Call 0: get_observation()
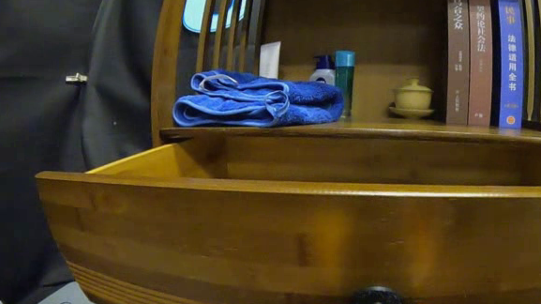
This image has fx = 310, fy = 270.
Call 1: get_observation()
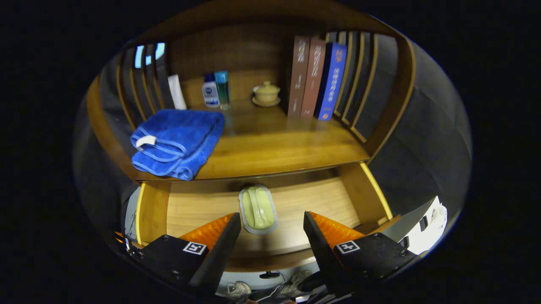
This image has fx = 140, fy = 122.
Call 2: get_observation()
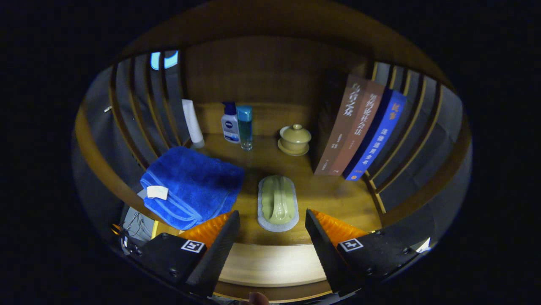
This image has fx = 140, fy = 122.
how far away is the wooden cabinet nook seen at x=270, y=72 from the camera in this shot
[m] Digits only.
0.279
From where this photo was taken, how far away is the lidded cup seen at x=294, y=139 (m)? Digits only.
0.334
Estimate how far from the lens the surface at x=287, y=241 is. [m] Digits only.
0.206
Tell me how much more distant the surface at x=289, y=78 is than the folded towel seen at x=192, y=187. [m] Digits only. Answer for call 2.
0.082
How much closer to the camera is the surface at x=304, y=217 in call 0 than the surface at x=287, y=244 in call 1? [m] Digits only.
0.106
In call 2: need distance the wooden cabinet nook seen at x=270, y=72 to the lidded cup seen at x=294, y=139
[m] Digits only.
0.205
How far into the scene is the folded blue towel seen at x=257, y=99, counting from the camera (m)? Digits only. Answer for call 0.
0.350
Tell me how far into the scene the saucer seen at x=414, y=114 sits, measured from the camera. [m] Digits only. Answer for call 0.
0.504
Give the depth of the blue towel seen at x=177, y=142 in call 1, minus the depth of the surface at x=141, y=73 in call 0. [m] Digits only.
-0.954
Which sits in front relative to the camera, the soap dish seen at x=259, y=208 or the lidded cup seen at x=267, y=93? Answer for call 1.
soap dish
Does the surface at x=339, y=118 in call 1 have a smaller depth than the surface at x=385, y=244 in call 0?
nope
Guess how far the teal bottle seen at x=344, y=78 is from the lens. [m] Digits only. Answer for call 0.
0.554
